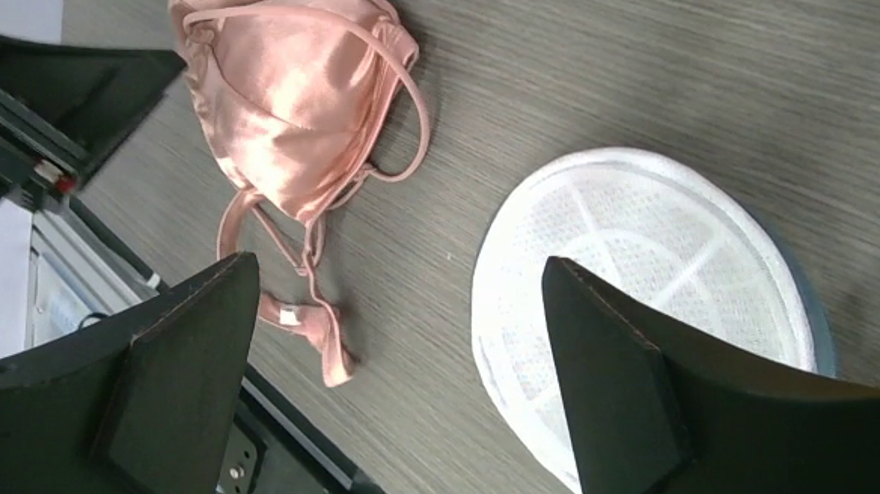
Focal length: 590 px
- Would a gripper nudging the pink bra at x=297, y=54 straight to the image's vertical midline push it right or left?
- Right
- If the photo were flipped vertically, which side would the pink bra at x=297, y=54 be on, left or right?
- Left
